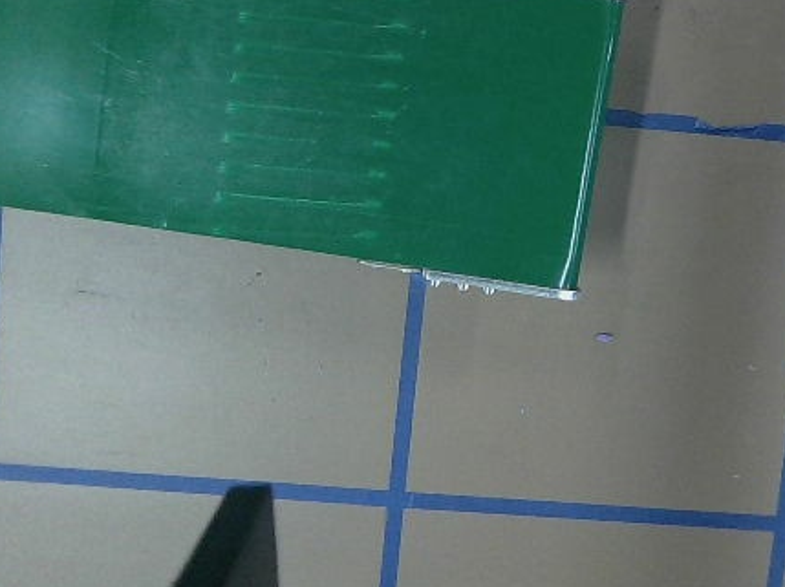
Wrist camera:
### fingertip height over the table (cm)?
33.9 cm

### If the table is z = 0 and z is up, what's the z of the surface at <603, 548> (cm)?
0.0 cm

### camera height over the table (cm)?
49.2 cm

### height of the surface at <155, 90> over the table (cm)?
6.7 cm

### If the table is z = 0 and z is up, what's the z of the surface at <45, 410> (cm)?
0.0 cm

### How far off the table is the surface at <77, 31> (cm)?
6.6 cm

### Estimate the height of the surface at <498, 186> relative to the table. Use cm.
6.9 cm

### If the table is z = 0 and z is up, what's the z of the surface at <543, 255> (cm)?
7.1 cm

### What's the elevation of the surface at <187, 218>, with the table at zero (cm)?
6.9 cm

